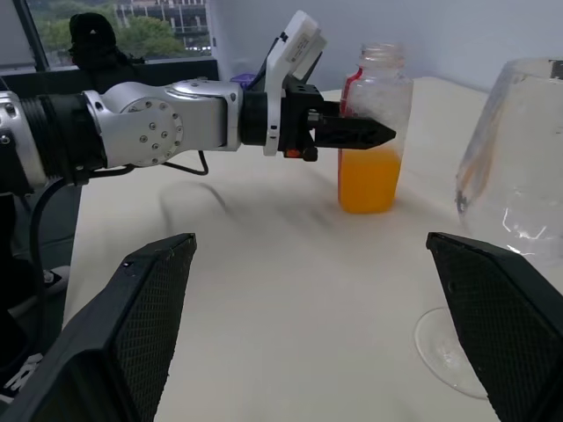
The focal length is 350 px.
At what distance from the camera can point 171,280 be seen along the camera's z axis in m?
0.08

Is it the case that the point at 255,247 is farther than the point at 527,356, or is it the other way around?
the point at 255,247

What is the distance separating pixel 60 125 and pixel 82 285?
126 millimetres

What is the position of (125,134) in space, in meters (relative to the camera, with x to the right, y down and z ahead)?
(-0.115, -0.059, 0.262)

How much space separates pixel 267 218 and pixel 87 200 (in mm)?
216

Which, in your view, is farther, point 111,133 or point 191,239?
point 111,133

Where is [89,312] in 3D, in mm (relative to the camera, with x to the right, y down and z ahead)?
(-34, 18, 62)

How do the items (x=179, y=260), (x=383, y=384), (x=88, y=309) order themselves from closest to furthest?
(x=88, y=309) → (x=179, y=260) → (x=383, y=384)

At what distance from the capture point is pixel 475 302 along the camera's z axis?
7.9cm

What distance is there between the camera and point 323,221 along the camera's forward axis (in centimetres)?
33.6

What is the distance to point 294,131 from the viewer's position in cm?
30.4

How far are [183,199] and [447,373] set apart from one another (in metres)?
0.29

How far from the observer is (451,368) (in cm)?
20.5

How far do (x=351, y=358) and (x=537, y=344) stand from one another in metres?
0.17

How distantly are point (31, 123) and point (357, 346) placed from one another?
0.872 feet

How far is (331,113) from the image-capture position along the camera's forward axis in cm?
30.5

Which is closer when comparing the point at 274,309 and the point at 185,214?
the point at 274,309

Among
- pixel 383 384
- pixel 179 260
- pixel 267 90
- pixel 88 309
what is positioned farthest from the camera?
pixel 267 90

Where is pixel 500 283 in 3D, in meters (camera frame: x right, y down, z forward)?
(0.046, 0.015, 0.070)

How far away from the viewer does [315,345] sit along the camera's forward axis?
223 millimetres

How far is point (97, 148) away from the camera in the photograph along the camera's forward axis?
0.26 metres

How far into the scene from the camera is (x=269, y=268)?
0.28m

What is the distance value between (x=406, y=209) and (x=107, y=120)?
0.916 ft
